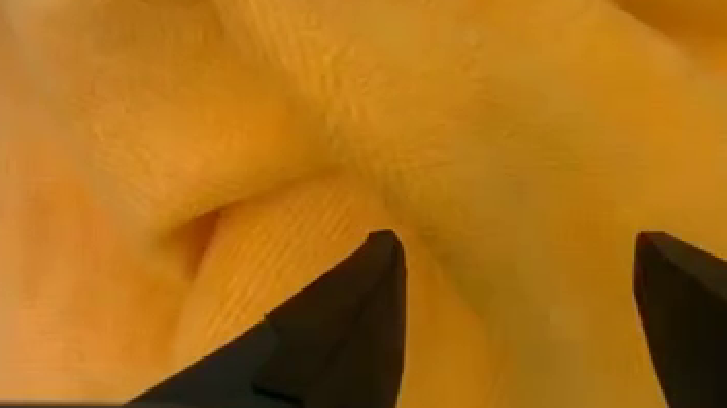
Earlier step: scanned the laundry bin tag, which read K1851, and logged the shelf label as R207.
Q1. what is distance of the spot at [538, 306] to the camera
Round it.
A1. Approx. 13cm

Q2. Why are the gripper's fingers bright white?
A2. The gripper's fingers aren't white; they are black.

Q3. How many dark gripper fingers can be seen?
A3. Two gripper fingers can be seen.

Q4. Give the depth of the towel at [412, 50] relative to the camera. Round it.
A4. Approx. 12cm

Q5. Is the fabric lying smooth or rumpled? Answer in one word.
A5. Rumpled

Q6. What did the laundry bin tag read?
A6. It read K1851.

